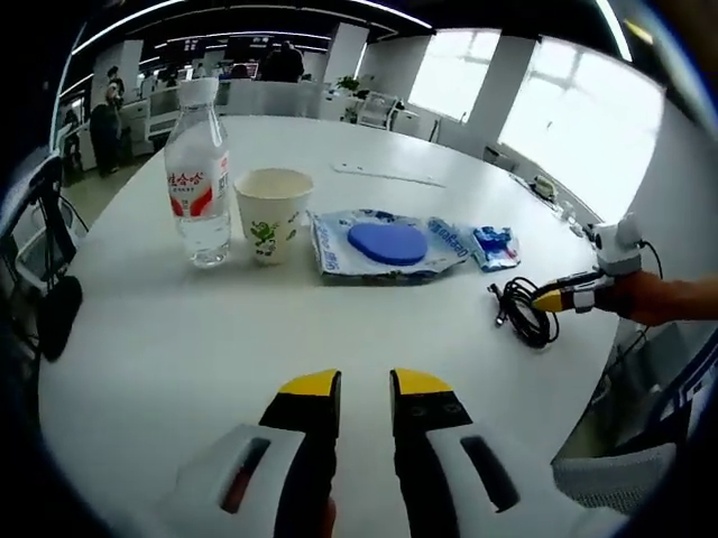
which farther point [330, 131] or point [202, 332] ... point [330, 131]
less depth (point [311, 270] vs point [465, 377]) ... point [465, 377]
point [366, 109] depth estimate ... 272.2 cm
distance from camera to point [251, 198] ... 16.9 cm
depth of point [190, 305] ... 16.6 cm
